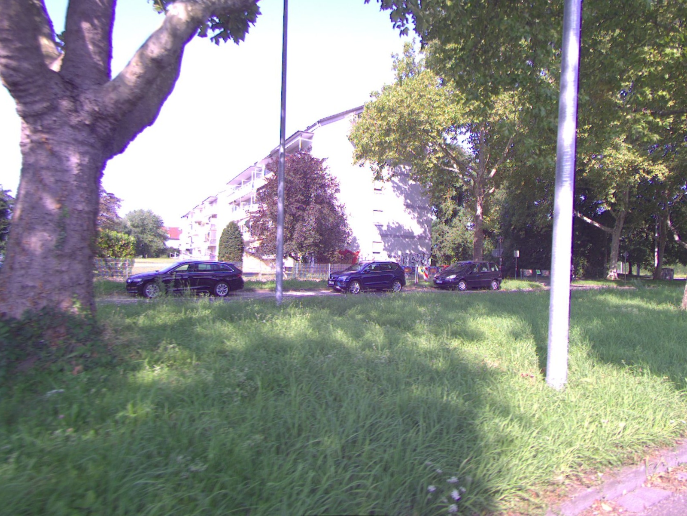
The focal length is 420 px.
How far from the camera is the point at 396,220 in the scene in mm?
39496

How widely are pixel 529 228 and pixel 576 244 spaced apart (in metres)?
7.76

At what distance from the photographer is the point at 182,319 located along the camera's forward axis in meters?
6.91

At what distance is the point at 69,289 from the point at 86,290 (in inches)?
6.4

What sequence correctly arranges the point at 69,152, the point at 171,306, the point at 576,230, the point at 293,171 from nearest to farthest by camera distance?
the point at 69,152, the point at 171,306, the point at 293,171, the point at 576,230

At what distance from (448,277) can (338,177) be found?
1576 centimetres

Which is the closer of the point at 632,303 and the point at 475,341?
the point at 475,341

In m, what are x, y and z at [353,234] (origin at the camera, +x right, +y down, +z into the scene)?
(0.90, -2.03, 37.46)

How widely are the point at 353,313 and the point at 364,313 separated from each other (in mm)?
233

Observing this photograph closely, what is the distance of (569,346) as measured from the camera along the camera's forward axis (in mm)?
5622

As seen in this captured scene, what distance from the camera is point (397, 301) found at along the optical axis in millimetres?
10301

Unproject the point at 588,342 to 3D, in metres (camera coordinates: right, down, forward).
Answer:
(3.41, 1.13, 5.82)

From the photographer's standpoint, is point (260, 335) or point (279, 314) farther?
point (279, 314)

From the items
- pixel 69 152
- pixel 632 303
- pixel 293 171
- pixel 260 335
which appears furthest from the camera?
pixel 293 171

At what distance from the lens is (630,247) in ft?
186

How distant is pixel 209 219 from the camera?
249ft

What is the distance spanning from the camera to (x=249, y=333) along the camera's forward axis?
586cm

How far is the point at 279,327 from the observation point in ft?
22.2

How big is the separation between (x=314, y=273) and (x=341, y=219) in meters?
8.55

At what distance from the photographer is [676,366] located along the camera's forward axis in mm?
4885

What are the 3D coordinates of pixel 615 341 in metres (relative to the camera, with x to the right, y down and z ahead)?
(3.85, 1.13, 5.91)

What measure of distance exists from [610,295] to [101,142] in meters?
13.9

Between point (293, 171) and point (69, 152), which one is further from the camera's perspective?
point (293, 171)
